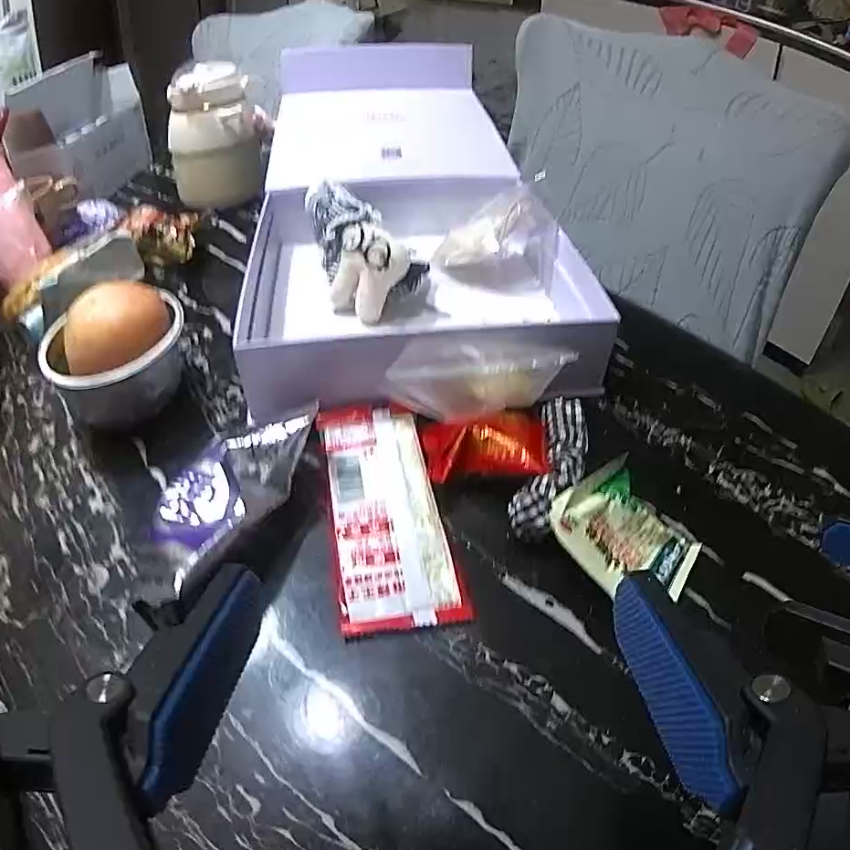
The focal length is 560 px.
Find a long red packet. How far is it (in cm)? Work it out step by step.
Pixel: (390, 528)
Endpoints: (331, 525), (439, 511)
Size in pixels = √((439 - 331)² + (525 - 511)²) = 109 px
Real size ≈ 5.3 cm
Distance = focal length · real size / size in pixels = 560 · 5.3 / 109 = 27.2 cm
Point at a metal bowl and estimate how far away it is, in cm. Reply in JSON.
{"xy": [118, 380], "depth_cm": 27.6}
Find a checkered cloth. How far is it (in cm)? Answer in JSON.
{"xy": [554, 464], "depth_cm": 27.6}
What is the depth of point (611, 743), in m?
0.202
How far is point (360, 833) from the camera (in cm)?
17.5
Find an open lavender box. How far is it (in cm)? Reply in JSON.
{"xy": [335, 363], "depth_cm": 30.2}
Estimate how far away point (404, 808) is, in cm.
18.3
